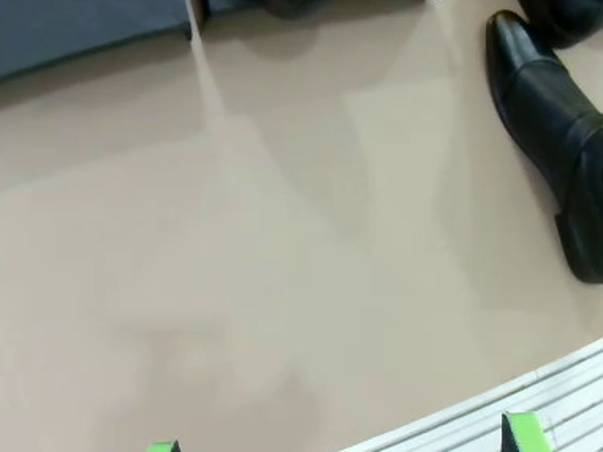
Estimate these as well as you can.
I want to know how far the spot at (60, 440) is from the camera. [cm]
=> Its depth is about 39.4 cm.
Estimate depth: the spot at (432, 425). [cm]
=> That's 58.3 cm.
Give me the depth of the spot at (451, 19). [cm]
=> 52.2 cm from the camera.
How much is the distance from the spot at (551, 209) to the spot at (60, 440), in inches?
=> approx 18.4 in
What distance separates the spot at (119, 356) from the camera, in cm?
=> Depth: 41.5 cm.
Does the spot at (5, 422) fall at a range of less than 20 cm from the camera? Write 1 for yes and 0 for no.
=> 0
